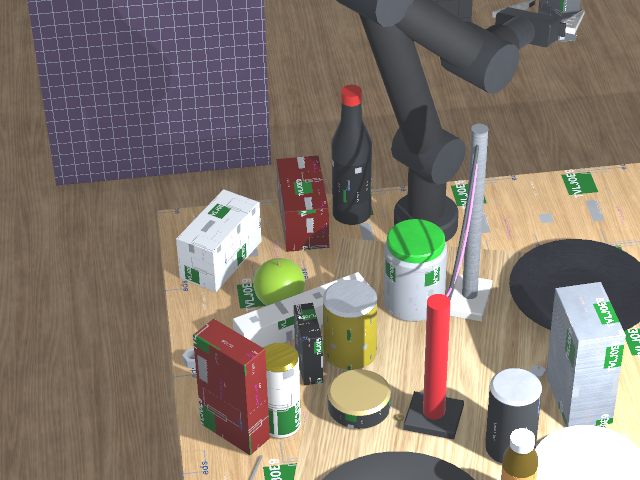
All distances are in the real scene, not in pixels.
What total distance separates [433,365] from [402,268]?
0.204 meters

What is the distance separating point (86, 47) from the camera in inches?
140.27

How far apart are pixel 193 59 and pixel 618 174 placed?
50.90 inches

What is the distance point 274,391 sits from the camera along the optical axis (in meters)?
2.137

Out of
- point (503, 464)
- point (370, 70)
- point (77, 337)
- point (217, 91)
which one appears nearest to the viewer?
point (503, 464)

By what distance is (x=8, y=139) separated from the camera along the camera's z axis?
3936 mm

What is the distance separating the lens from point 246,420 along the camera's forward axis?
2.135 m

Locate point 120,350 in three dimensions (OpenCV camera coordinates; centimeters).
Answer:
(-41.0, 22.7, 339.6)

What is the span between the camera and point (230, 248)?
241.1 centimetres

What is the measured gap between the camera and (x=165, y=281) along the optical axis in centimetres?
243.6

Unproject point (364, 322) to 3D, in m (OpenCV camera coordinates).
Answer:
(0.060, 0.111, 2.234)

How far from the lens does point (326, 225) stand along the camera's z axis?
8.056 feet

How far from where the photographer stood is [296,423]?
2.192 m

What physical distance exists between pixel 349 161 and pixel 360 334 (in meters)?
0.316

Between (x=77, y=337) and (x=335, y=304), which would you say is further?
(x=77, y=337)

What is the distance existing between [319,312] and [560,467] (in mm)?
412

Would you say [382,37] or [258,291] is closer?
[382,37]
